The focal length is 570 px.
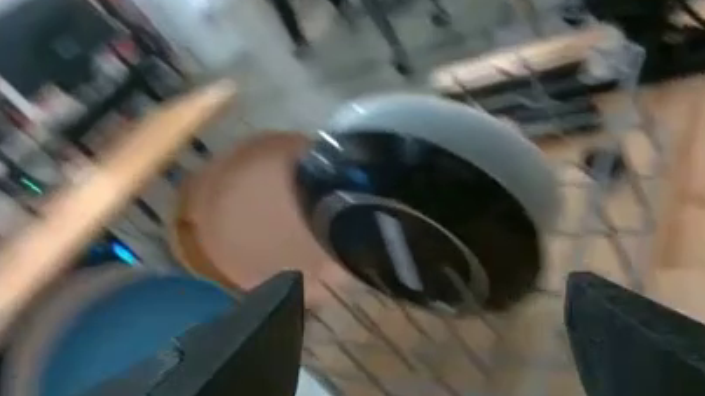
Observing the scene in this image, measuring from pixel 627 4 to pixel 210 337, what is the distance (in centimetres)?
63.1

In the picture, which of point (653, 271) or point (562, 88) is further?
point (562, 88)

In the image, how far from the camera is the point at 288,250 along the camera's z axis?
605mm

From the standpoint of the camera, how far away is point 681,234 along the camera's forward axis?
468mm

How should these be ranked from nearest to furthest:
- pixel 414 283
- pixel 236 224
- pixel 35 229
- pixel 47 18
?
pixel 414 283, pixel 236 224, pixel 35 229, pixel 47 18

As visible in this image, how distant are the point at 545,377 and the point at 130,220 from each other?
3110 millimetres

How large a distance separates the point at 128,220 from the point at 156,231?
0.17 metres

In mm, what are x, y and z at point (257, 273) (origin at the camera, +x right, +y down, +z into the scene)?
(-95, 76, 578)

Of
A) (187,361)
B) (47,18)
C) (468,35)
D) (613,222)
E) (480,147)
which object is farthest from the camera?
(468,35)

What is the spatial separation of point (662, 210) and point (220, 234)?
0.42 m

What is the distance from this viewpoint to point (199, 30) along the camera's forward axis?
528.0cm

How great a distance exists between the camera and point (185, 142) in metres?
2.03

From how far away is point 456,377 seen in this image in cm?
50.0

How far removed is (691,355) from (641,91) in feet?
2.15

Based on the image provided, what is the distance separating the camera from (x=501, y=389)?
1.521ft

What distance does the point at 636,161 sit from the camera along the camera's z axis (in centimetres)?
56.0

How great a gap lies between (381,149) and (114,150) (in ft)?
7.79

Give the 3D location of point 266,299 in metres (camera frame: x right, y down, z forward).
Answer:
(-0.014, 0.016, 0.091)

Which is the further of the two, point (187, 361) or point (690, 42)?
point (690, 42)

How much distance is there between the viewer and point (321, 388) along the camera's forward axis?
26.9 cm

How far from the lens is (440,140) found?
383mm

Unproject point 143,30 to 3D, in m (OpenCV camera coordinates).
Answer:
(-1.045, -0.843, 2.894)

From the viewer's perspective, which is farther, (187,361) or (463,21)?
(463,21)
